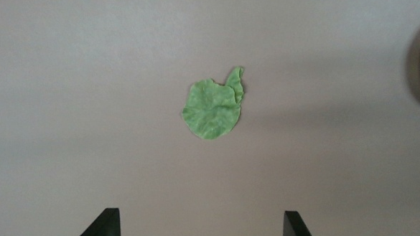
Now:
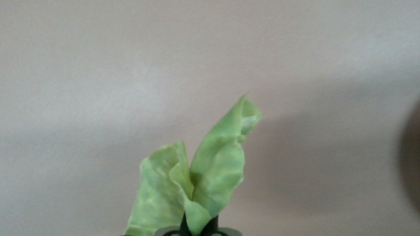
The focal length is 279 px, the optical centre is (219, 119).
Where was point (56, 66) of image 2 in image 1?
out of view
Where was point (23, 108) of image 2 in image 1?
[163, 12]
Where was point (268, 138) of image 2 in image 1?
[328, 42]
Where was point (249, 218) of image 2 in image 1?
[309, 94]
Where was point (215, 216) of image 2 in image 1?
on the gripper
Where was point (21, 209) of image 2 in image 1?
[156, 84]
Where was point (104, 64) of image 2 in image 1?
out of view
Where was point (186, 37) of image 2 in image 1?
out of view
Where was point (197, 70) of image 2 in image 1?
out of view
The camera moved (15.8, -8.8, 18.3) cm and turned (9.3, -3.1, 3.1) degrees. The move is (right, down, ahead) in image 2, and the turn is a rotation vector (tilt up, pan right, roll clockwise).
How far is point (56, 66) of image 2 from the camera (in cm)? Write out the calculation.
In image 1: out of view, so can't triangulate
Depth by eye ≈ 32.5 cm
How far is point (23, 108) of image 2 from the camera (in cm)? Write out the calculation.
In image 1: (163, 12)
Lens distortion: small
With the camera's turn undone = (163, 12) rotated by (-9.3, 3.1, -3.1) degrees = (177, 65)
Parallax in x = 177 - 23 = 154 px
Pixels from centre = 177 - 219 = -42 px
Depth = (focal length * move right - pixels from centre * move ahead) / parallax = (279 * 15.8 - (-42) * 18.3) / 154 = (4408.2 - (-768.6)) / 154 = 5176.8 / 154 = 33.6 cm
